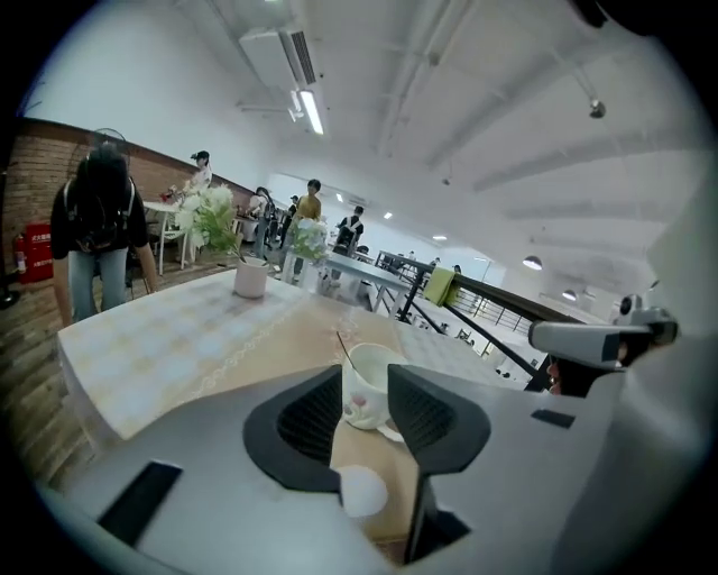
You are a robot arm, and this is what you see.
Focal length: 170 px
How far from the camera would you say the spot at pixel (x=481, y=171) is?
9.2 feet

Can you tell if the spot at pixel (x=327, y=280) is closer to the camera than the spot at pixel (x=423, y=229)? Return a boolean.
true

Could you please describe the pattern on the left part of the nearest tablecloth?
It has a pale checked pattern.

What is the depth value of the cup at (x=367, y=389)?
0.6 feet

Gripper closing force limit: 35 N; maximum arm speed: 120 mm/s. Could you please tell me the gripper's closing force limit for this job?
The gripper's closing force limit is 35 N.

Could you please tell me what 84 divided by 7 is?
84 divided by 7 is 12.

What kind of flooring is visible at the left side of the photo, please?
Wood-look planks

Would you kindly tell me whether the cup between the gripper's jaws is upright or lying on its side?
The cup is upright.

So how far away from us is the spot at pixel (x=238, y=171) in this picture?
8.5 feet

